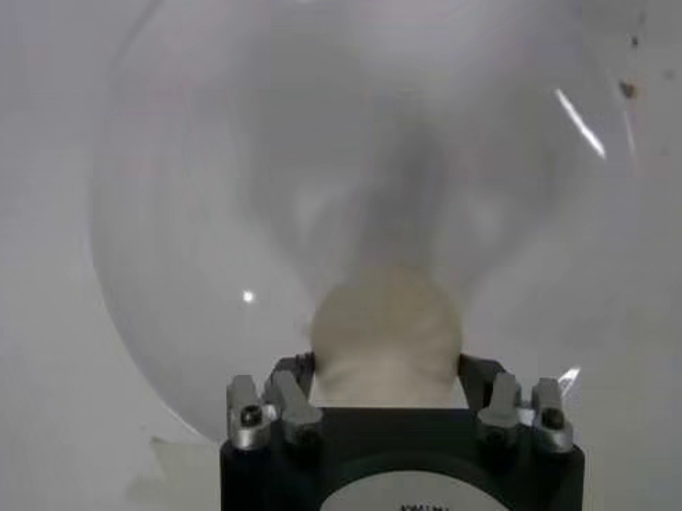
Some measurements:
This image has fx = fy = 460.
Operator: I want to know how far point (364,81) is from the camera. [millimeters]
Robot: 269
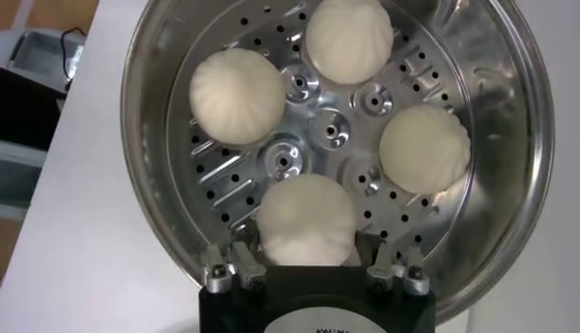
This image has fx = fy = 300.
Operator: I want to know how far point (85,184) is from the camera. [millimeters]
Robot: 376
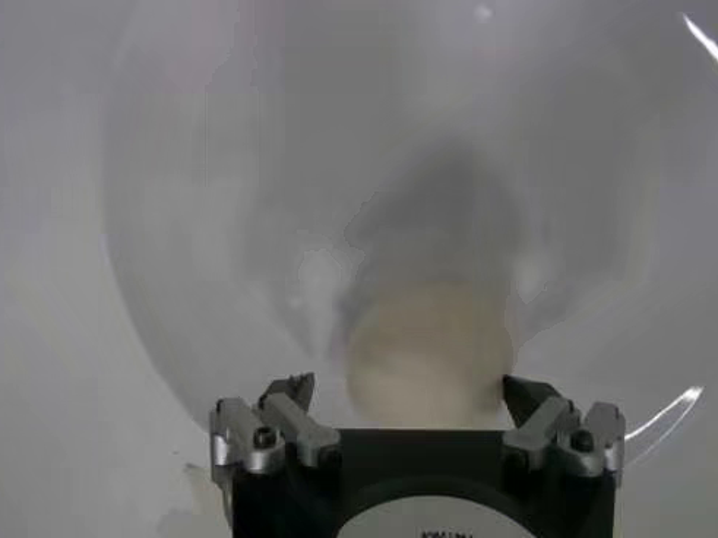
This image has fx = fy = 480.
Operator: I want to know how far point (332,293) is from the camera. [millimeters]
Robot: 247
